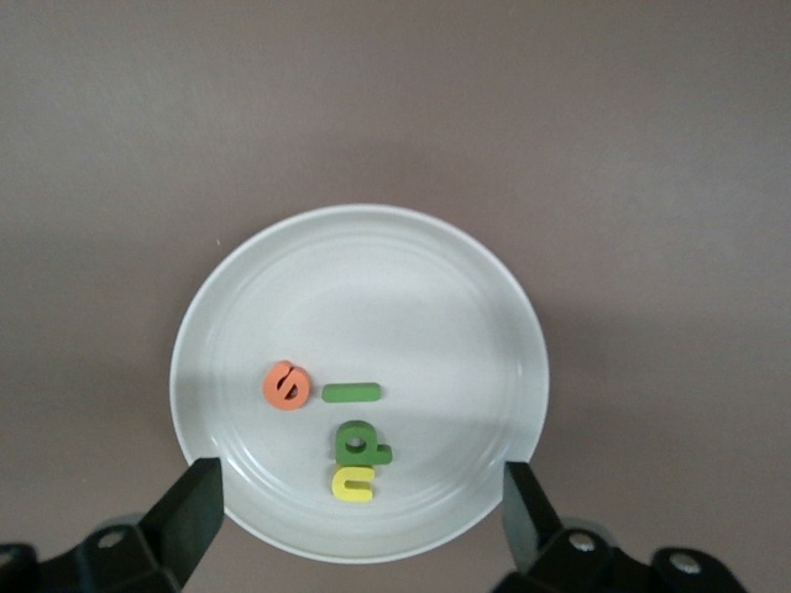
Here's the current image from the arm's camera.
what's the in-plane offset to the beige plate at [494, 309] from the tool tip's line
Measure in cm. Answer: 6.3cm right and 4.3cm up.
Along the viewing direction, how far away is the beige plate, in cm? Answer: ~25.7cm.
